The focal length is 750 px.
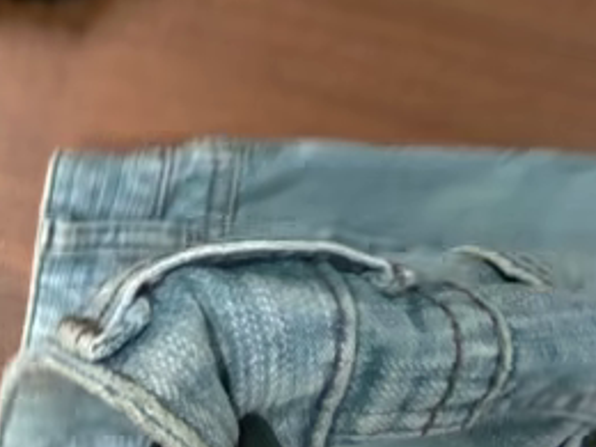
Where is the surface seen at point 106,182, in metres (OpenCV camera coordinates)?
(-0.066, -0.014, 0.252)

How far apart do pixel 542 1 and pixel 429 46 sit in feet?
0.19

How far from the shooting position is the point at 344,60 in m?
0.29

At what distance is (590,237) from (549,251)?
21 millimetres

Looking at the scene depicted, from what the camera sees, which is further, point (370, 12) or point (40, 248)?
point (370, 12)

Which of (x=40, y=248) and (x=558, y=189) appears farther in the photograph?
(x=558, y=189)

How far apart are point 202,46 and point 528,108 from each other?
134 millimetres

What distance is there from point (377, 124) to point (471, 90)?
0.04 m

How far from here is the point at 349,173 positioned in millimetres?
277

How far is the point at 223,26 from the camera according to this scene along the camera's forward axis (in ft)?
0.93

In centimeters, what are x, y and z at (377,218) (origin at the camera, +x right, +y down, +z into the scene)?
(2.8, -0.2, 27.8)

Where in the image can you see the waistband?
(246,315)

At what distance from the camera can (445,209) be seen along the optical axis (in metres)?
0.29

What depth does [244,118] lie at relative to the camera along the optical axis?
0.28m

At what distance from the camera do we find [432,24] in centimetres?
30.6

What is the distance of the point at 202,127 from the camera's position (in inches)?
10.82

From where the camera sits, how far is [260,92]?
0.28 metres
